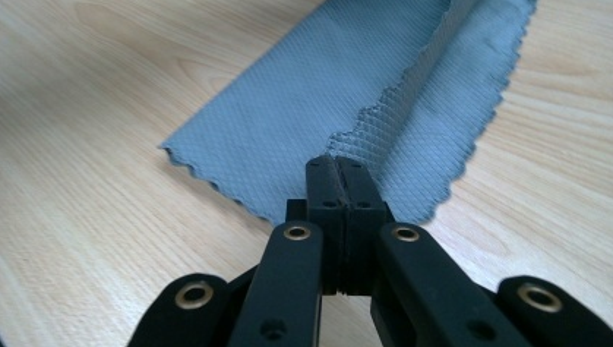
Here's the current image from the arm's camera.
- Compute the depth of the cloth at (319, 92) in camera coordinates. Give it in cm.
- 17.2 centimeters.
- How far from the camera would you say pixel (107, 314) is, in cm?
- 11.5 centimeters.
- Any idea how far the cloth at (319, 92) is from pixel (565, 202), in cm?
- 12.2 centimeters.
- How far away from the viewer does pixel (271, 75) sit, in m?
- 0.181 meters.
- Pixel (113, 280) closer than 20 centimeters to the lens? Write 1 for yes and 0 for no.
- 1
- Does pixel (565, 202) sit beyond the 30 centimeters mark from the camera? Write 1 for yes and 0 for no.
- 0
